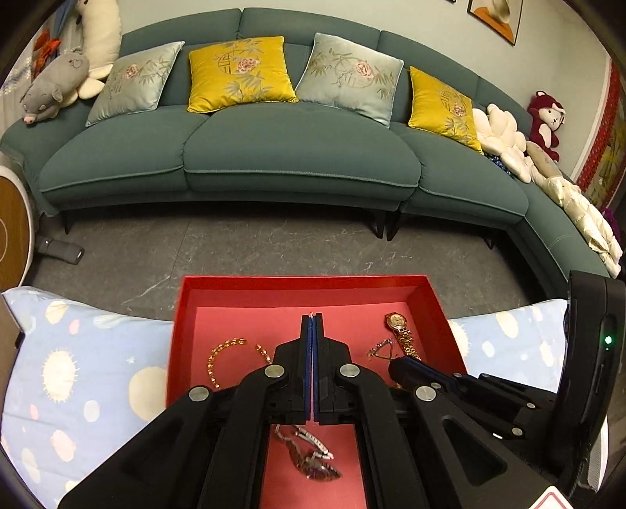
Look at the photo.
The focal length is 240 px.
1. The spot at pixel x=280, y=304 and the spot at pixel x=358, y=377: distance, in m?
0.167m
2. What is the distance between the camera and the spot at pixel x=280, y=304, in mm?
235mm
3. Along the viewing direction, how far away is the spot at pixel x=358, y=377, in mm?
75mm
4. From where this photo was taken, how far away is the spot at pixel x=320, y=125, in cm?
66.5cm
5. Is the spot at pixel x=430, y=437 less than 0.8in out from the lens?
no
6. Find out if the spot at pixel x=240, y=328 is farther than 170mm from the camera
yes
